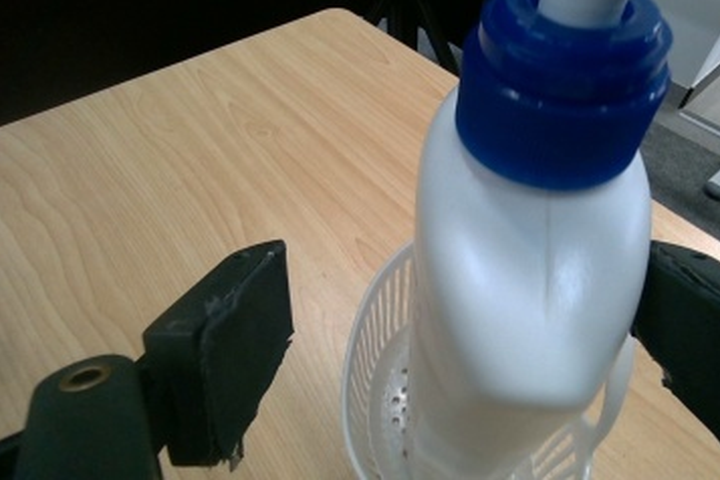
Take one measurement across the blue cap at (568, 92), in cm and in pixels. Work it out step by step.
Physical size ≈ 3.3 cm
Opposite edges: (458, 92), (664, 92)
Apparent size = 664 - 458 = 206 px
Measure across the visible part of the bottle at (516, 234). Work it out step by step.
Physical size ≈ 3.8 cm
Opposite edges: (415, 223), (648, 250)
Apparent size = √((648 - 415)² + (250 - 223)²) = 235 px
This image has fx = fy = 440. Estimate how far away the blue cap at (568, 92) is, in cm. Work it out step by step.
Distance from the camera = focal length · physical size / apparent size = 440 · 3.3 / 206 = 7.0 cm
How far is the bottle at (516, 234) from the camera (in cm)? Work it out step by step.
Distance from the camera = focal length · physical size / apparent size = 440 · 3.8 / 235 = 7.1 cm
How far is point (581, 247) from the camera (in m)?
0.07
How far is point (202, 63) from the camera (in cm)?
47.2
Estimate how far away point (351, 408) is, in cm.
17.5
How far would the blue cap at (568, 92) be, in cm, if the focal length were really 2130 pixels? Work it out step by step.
Distance from the camera = focal length · physical size / apparent size = 2130 · 3.3 / 206 = 34.1 cm
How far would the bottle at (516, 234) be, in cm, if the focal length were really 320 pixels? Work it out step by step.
Distance from the camera = focal length · physical size / apparent size = 320 · 3.8 / 235 = 5.2 cm
